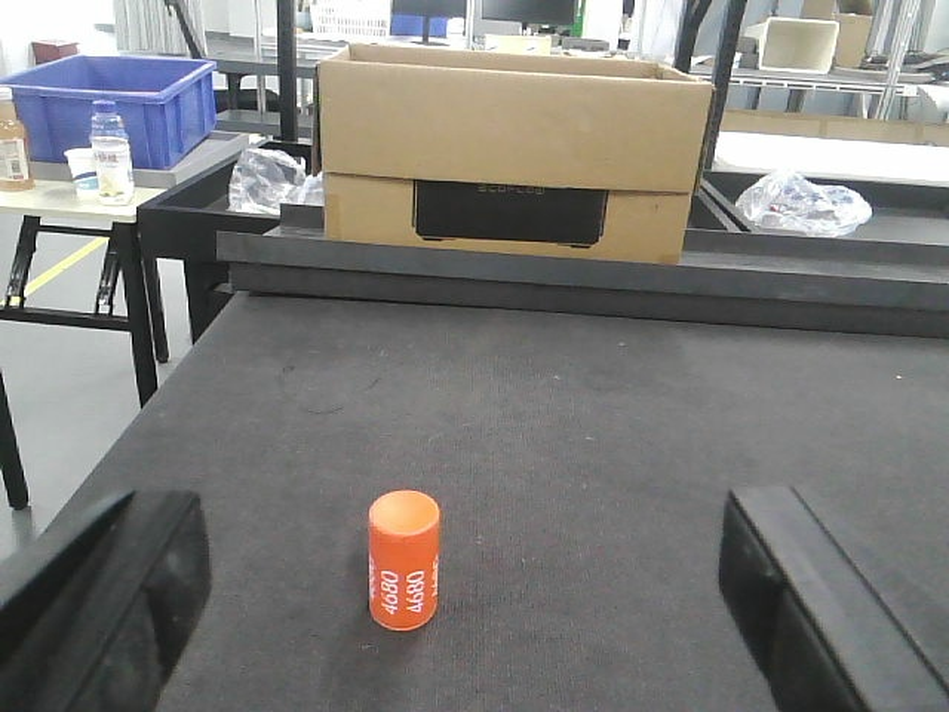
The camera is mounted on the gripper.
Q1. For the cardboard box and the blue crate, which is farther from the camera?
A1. The blue crate.

